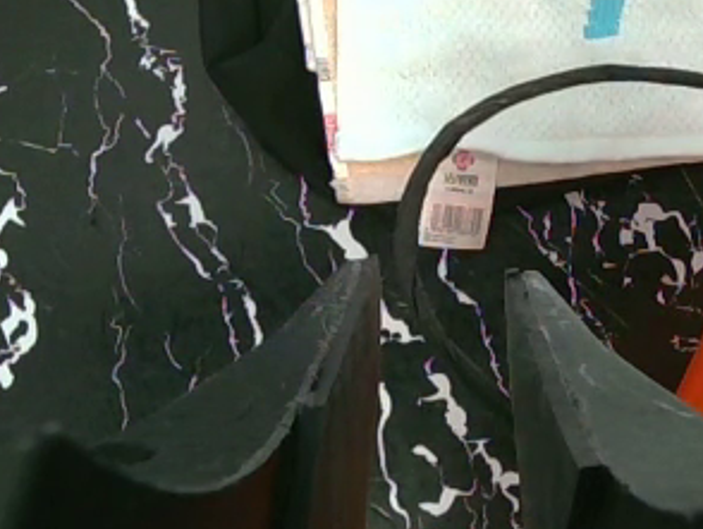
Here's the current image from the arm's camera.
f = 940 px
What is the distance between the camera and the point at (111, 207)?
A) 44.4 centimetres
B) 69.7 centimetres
A
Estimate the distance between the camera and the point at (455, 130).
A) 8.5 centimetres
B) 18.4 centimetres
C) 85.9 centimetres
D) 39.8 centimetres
D
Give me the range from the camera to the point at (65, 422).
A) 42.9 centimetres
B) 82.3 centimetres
A
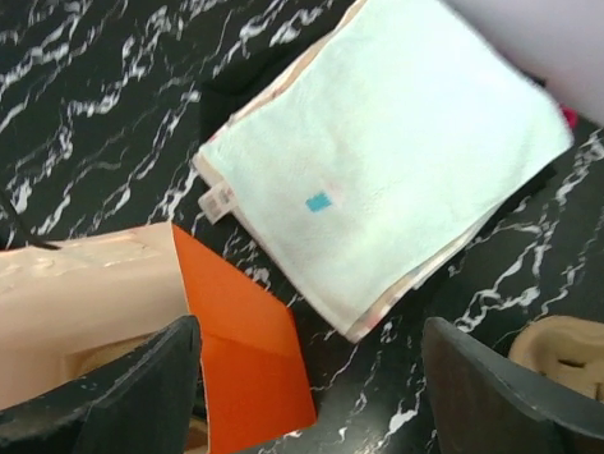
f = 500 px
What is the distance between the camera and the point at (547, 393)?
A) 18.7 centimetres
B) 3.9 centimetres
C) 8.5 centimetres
C
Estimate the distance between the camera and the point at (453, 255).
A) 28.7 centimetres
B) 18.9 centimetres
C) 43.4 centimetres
C
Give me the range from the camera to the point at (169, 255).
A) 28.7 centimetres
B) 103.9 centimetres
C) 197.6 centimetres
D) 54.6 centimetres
A
